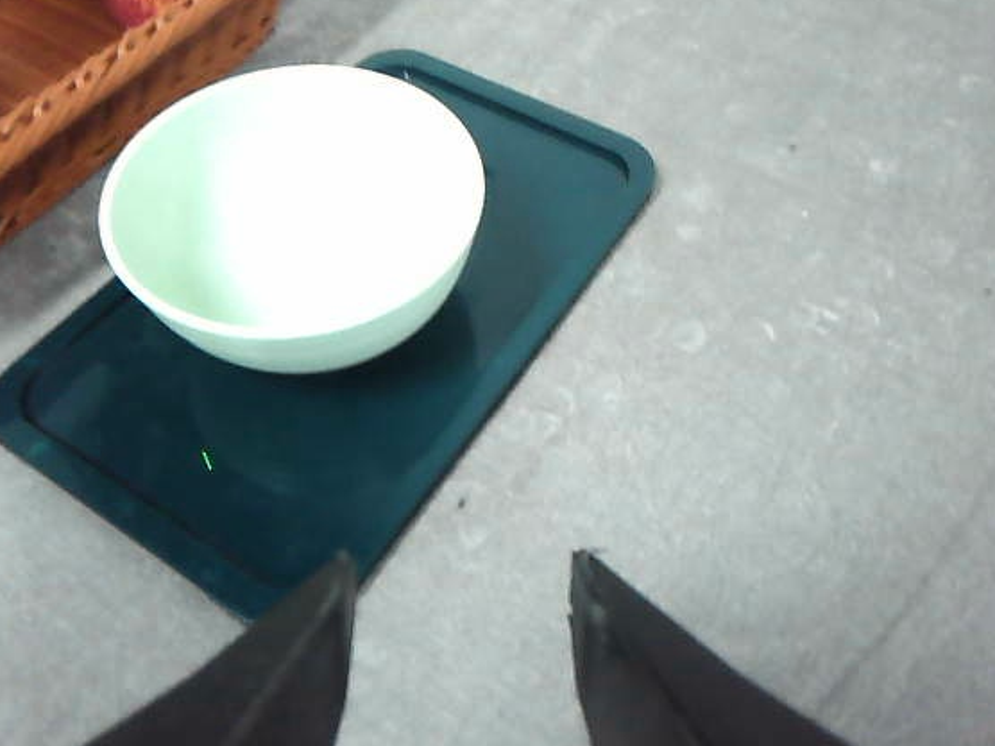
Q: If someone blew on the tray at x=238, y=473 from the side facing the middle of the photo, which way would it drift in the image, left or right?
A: left
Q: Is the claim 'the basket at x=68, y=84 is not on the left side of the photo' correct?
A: no
